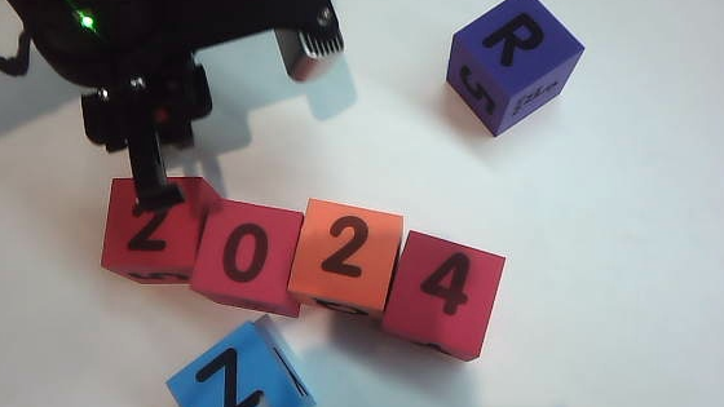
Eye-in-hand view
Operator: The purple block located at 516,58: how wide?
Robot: About 0.069 m across.
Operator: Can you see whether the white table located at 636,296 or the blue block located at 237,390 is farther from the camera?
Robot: That would be the white table.
